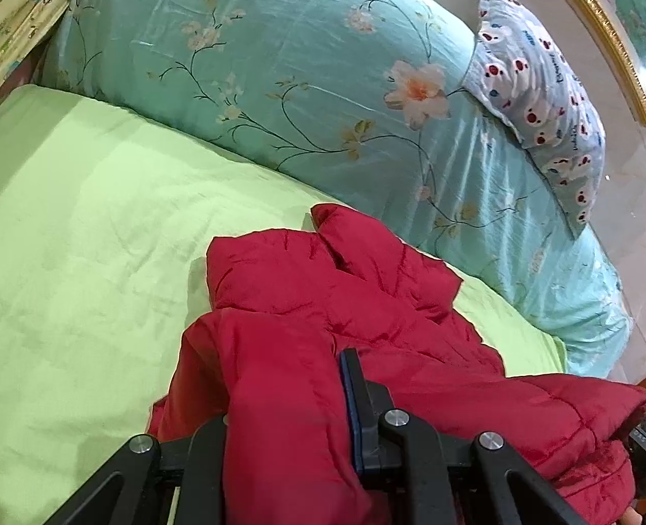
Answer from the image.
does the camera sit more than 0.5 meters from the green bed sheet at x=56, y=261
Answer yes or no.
No
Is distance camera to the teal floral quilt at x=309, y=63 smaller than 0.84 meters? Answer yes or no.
Yes
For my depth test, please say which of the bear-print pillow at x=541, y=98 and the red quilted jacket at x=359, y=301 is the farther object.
The bear-print pillow
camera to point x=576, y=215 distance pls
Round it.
0.58 meters
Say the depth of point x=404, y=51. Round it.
0.34 meters
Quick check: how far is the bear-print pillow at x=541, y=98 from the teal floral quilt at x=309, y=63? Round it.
0.40 meters
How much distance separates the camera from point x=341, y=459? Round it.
0.07 meters
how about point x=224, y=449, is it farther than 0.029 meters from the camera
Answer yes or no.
Yes
